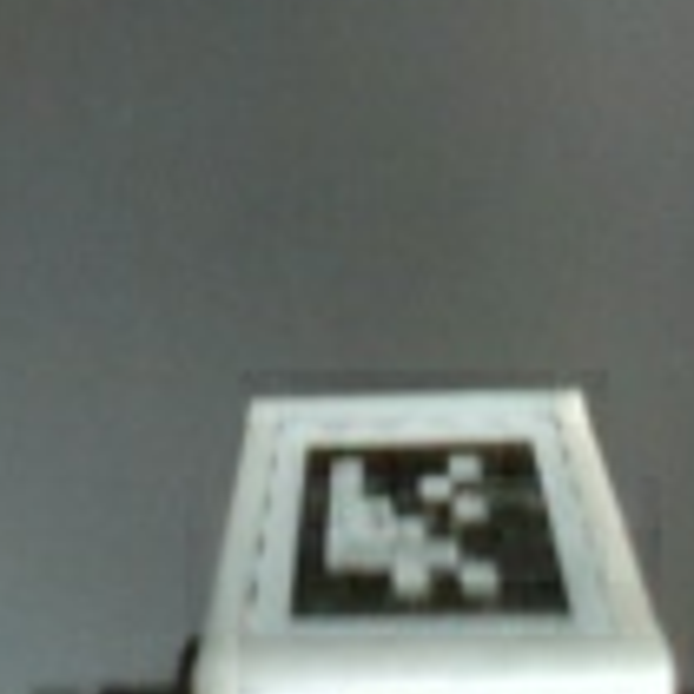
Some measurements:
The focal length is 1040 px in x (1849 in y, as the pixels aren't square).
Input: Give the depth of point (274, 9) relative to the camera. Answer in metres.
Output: 0.16 metres from the camera.
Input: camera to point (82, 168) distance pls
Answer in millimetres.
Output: About 159 millimetres from the camera.
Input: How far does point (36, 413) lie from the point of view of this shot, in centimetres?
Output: About 16 centimetres from the camera.
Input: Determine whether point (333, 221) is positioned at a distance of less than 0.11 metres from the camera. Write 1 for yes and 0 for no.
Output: 0
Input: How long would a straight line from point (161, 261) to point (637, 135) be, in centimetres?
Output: Around 8 centimetres.
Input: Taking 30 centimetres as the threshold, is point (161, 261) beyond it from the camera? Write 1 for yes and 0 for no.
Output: 0
